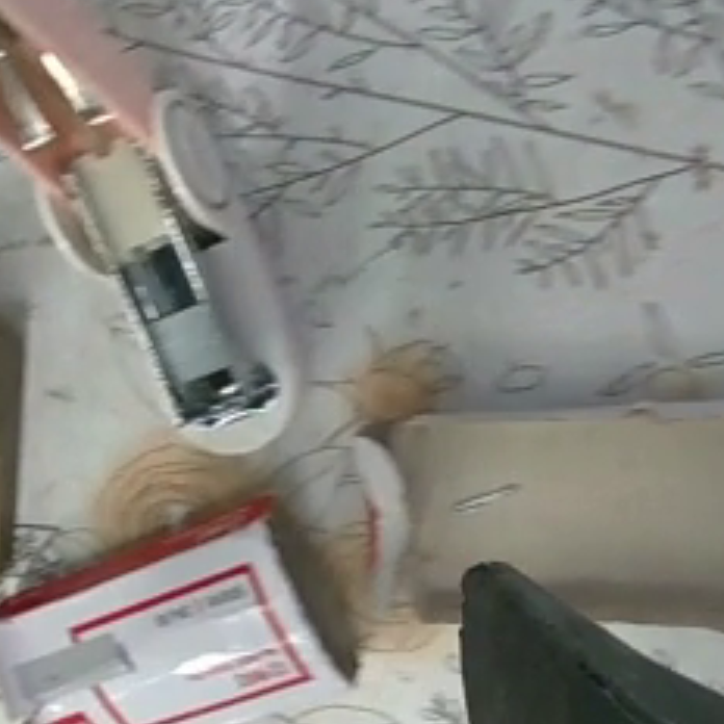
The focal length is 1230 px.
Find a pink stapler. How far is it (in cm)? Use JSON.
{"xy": [135, 198], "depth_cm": 21.6}
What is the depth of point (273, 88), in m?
0.223
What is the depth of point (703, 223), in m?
0.202
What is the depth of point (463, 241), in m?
0.217
